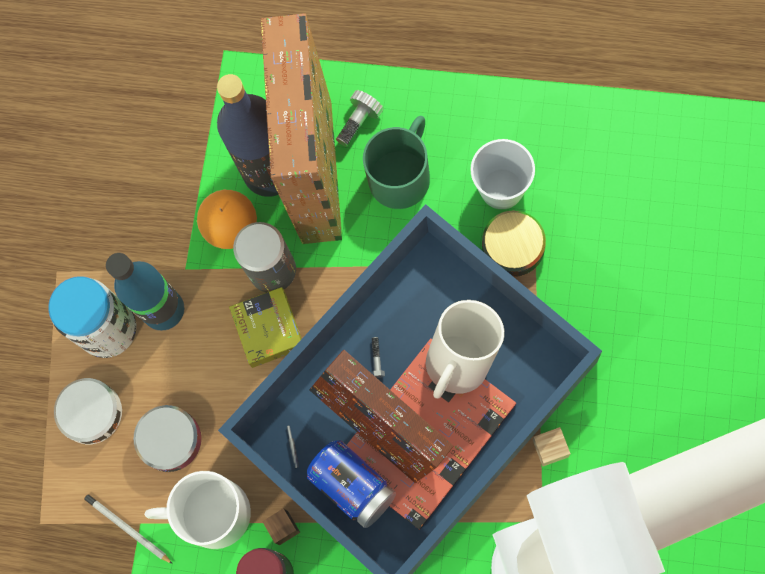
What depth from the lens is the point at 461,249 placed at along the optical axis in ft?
5.74

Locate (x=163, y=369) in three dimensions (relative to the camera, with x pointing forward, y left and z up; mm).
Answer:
(1795, 296, -112)

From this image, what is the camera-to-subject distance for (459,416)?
5.686ft

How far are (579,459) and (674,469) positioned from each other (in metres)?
0.54

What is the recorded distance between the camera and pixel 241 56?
1903 millimetres

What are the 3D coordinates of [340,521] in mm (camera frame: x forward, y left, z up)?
(1725, 55, -305)

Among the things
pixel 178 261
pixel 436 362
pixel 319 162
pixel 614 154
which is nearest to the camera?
pixel 319 162

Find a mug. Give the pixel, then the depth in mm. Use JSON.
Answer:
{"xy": [206, 510], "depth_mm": 1740}

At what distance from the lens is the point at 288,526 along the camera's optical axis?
5.539ft

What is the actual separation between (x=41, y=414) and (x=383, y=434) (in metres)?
1.23

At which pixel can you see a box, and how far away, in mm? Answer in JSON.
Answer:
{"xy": [266, 326], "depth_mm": 1770}

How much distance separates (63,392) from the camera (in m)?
1.76

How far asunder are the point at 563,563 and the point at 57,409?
85.1 centimetres

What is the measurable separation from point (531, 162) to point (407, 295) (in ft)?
0.80

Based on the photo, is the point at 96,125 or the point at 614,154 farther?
the point at 96,125

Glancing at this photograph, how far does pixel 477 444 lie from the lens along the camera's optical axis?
1.72 metres

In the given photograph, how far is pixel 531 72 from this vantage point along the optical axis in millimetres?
2784

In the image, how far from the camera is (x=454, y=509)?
164.6 cm
